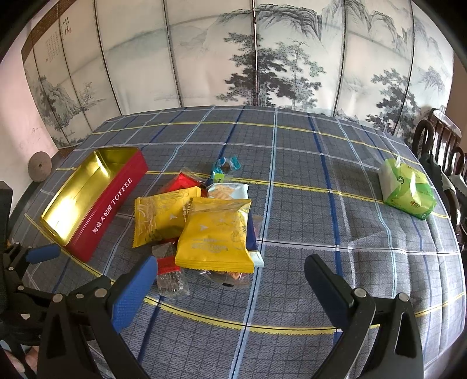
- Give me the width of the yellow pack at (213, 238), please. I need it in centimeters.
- Approx. 6.2 centimeters
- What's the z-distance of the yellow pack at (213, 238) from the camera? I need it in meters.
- Approx. 0.164 meters
